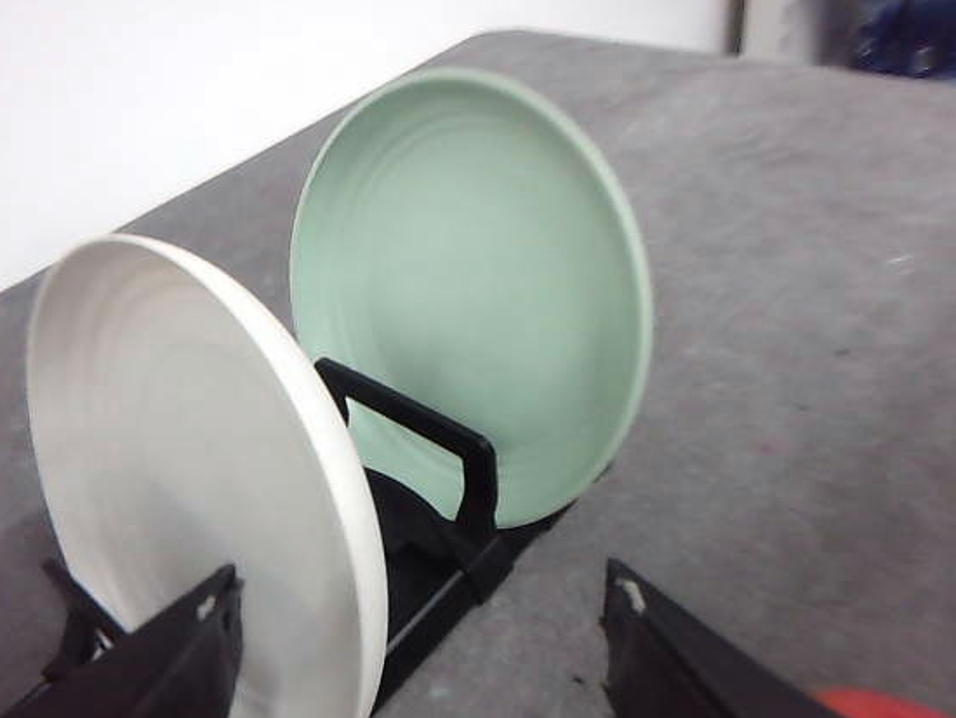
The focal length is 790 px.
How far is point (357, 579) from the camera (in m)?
0.220
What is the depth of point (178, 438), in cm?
30.6
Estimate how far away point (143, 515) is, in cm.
33.0
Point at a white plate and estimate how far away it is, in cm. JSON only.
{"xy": [193, 442], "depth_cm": 30.2}
